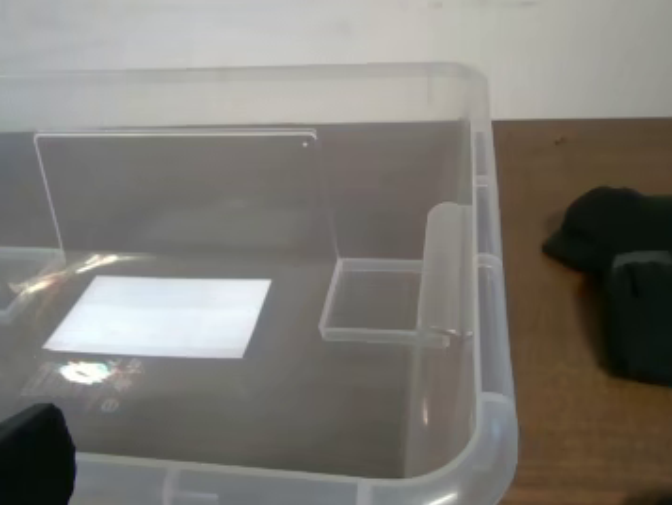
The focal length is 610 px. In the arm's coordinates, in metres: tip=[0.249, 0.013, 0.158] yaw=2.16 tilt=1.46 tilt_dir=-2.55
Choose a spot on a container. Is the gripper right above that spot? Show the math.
Container: pixel (172, 251)
Where the gripper would land: below the picture
Error right in the picture: about -0.145 m
Error up in the picture: about 0.293 m
Picture right, in the arm's axes = (cos(yaw), sin(yaw)) = (cos(2.16), sin(2.16)) = (-0.556, 0.831)
Picture up, in the arm's axes = (-sin(yaw), cos(yaw)) = (-0.831, -0.556)
Move = error right * picture right + error up * picture up = -0.145 * (-0.556, 0.831) + 0.293 * (-0.831, -0.556) = (-0.163, -0.283) m
New position = tip + move = (0.249, 0.013) + (-0.163, -0.283) = (0.086, -0.270) m
Length of the move = sqrt((-0.163)^2 + (-0.283)^2) = 0.327 m
Lined up (within 0.02 m)? 0.327 >= 0.02, so no
